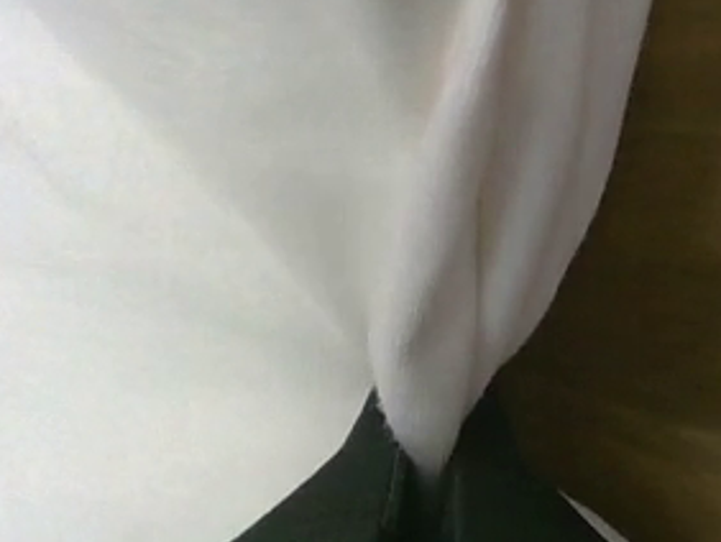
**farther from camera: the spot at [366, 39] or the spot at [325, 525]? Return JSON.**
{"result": "spot at [366, 39]"}

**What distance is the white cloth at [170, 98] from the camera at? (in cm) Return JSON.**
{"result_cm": 15.7}

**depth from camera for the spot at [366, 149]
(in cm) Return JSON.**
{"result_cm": 14.4}

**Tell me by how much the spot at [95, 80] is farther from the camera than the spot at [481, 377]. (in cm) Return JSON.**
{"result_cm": 3.8}

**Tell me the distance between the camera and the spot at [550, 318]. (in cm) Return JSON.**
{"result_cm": 15.5}

